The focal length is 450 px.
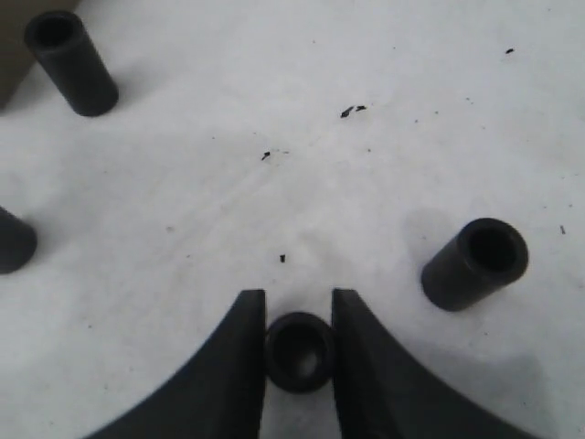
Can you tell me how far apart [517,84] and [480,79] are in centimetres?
1.5

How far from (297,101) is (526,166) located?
8.8cm

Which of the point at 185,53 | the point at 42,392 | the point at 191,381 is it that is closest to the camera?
the point at 191,381

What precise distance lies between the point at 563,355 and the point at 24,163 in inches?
7.44

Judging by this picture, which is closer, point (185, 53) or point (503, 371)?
point (503, 371)

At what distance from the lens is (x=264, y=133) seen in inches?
6.63

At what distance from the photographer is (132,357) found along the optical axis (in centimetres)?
13.7

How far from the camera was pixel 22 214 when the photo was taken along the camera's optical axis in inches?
6.00

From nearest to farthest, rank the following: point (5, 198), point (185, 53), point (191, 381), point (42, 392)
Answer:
point (191, 381)
point (42, 392)
point (5, 198)
point (185, 53)

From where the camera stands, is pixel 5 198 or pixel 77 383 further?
pixel 5 198

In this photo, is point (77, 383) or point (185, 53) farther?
point (185, 53)

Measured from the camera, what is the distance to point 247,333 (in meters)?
0.09

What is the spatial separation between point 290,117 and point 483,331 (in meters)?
0.10

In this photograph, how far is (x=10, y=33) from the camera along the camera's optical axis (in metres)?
0.15

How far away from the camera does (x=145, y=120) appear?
16.9cm

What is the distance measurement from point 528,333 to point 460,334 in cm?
2.2

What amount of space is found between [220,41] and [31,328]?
0.407ft

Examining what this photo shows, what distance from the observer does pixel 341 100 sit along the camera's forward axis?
17.5cm

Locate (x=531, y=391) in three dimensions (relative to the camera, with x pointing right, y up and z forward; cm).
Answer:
(7.1, -5.7, 13.6)

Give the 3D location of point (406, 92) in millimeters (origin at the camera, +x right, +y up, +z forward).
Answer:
(44, 42, 178)

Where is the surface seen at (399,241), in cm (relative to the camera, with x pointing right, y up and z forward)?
(3.6, -1.4, 15.4)

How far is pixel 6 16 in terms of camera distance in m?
0.15

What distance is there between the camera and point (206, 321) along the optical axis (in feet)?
0.46
